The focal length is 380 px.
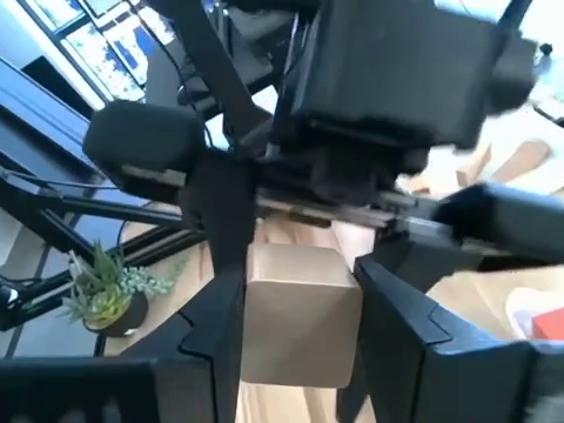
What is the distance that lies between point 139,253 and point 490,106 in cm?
68.7

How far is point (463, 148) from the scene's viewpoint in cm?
11.8

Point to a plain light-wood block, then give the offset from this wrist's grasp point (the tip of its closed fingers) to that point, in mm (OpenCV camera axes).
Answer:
(301, 316), offset (1, 8, -12)

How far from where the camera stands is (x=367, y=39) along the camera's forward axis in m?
0.109

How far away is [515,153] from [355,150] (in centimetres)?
47.8

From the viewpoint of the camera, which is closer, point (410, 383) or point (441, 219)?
point (410, 383)

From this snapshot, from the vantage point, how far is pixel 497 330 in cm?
40.7

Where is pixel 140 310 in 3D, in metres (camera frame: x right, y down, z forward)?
(-0.226, 0.158, 0.594)

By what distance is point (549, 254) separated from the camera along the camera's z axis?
14.8 centimetres

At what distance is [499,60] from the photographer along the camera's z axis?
11.5 centimetres

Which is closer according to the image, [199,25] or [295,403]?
[295,403]

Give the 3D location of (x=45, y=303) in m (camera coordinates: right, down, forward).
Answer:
(-0.485, 0.189, 0.746)

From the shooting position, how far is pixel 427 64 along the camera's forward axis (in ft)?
0.364

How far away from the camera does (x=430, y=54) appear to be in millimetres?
111

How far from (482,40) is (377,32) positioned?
1.16 inches

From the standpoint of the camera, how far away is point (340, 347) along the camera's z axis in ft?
0.328

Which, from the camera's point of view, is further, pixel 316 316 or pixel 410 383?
pixel 316 316

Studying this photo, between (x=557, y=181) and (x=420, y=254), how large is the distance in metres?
0.424
